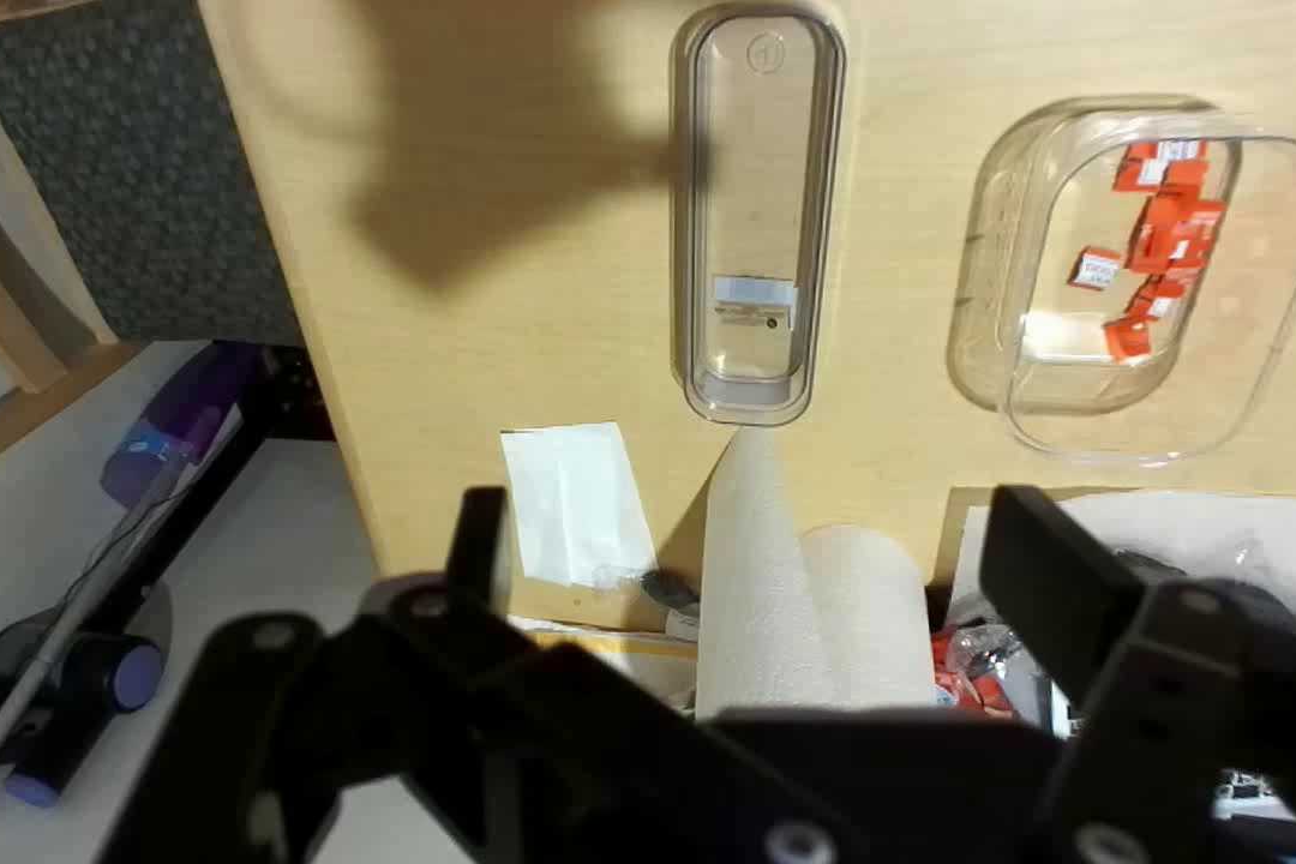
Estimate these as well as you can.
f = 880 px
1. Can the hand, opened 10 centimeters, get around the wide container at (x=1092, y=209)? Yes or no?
No.
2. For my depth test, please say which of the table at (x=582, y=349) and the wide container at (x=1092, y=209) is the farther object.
The table.
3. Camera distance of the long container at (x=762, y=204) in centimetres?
~54.6 centimeters.
